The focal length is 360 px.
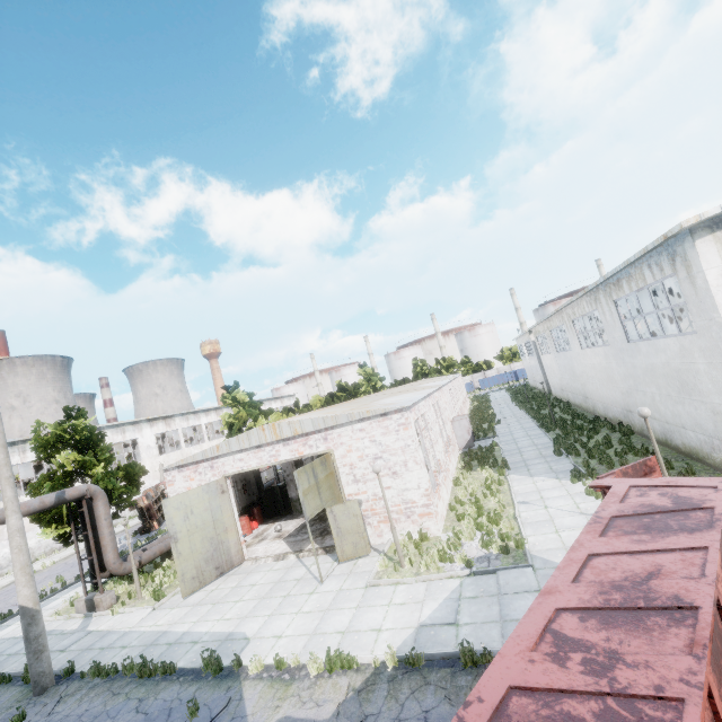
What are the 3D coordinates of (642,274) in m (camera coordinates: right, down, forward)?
(10.64, -3.26, 13.65)

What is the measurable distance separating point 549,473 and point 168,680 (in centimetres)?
1612

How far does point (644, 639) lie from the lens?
321cm

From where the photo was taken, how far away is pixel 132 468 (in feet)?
63.7

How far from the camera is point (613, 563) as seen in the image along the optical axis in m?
4.35

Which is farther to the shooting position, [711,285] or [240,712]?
[711,285]

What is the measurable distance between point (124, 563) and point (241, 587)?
693cm

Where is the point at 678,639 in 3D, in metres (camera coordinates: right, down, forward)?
(2.74, 2.40, 3.12)

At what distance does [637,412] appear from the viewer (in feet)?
32.9

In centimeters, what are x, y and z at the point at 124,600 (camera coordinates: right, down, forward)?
(-1010, 1024, 1542)

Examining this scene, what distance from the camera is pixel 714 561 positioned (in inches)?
152

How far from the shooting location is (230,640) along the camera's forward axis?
1061cm

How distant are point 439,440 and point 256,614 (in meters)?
11.6

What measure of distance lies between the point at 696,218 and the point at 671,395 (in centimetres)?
752

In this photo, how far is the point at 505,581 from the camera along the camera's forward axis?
968cm

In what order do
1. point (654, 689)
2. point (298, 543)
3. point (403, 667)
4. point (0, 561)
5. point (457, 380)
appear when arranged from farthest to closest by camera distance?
1. point (457, 380)
2. point (0, 561)
3. point (298, 543)
4. point (403, 667)
5. point (654, 689)

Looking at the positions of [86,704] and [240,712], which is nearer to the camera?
[240,712]

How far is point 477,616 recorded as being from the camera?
8.73 m

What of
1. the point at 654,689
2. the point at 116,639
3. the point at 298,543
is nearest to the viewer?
the point at 654,689

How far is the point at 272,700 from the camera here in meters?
7.90

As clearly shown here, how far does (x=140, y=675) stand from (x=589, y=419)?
26.1 meters

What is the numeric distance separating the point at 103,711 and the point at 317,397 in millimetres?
37828

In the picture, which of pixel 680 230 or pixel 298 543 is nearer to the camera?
pixel 680 230
